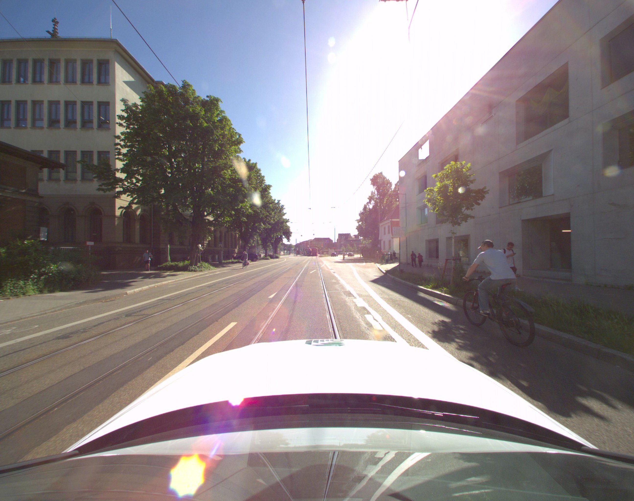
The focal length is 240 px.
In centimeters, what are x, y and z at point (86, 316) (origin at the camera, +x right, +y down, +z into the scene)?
(-626, 176, 632)

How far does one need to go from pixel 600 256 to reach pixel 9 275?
2280 cm

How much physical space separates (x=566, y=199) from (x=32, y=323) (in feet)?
62.4

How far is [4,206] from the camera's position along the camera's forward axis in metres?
13.1

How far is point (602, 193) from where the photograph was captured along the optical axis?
917cm

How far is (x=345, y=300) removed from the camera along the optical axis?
24.5 feet

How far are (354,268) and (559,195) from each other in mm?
15053

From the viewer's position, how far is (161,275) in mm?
17463

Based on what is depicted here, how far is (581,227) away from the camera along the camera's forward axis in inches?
391

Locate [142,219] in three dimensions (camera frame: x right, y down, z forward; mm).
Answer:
(-18506, -3065, 24570)

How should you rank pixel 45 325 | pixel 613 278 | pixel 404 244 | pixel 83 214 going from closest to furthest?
1. pixel 45 325
2. pixel 613 278
3. pixel 83 214
4. pixel 404 244

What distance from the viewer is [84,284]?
37.0ft

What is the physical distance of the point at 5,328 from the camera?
17.9ft

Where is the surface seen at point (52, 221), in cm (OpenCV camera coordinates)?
(-2313, -232, 2044)

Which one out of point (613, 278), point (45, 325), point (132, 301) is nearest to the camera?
point (45, 325)

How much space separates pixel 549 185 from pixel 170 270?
2602 centimetres

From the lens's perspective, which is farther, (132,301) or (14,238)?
(14,238)

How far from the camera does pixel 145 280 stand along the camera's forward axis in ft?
47.2

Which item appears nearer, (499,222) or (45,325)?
(45,325)

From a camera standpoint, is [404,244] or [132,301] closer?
[132,301]

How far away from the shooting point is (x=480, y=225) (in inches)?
634

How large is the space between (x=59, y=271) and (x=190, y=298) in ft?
22.9

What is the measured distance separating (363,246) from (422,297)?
6593 cm
